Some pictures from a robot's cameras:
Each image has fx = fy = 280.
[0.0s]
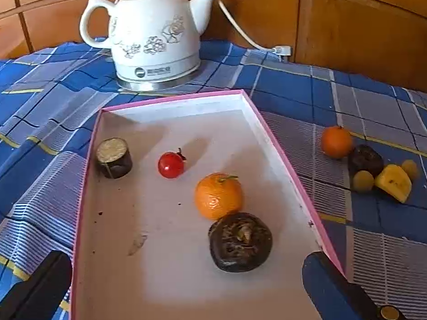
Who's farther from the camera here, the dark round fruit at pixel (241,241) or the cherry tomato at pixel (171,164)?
the cherry tomato

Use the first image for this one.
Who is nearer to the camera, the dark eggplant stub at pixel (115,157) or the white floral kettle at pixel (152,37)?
the dark eggplant stub

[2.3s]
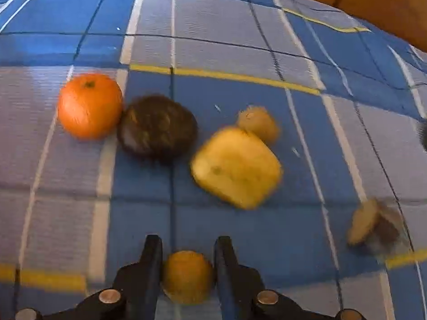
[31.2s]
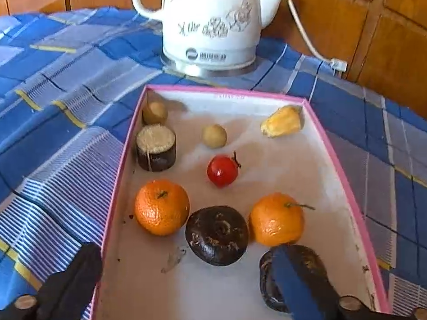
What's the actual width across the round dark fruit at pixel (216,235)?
roughly 4.3 cm

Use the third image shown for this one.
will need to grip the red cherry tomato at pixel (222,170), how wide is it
roughly 2.9 cm

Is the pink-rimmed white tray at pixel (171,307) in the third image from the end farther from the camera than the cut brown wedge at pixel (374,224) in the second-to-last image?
yes

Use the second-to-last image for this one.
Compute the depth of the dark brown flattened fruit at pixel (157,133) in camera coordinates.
roughly 14.5 cm

